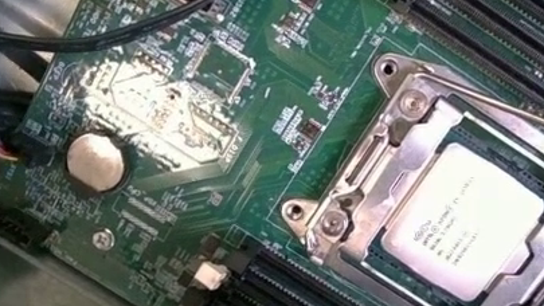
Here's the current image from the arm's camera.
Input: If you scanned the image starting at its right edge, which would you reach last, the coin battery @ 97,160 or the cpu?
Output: The coin battery.
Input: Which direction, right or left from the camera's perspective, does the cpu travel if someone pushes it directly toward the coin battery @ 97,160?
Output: Left.
